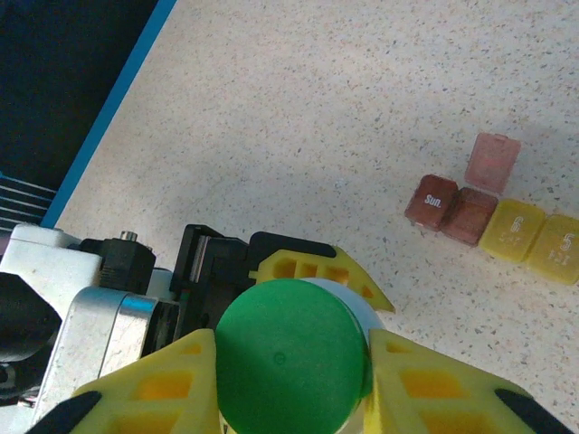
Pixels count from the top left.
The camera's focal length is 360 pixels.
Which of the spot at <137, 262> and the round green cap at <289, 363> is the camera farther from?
spot at <137, 262>
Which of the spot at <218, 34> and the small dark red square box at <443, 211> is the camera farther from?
spot at <218, 34>
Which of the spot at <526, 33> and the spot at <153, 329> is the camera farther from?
spot at <526, 33>
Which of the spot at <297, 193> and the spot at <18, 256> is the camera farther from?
spot at <297, 193>
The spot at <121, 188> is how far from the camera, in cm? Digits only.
53.3
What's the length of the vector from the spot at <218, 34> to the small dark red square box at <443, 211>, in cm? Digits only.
41.9
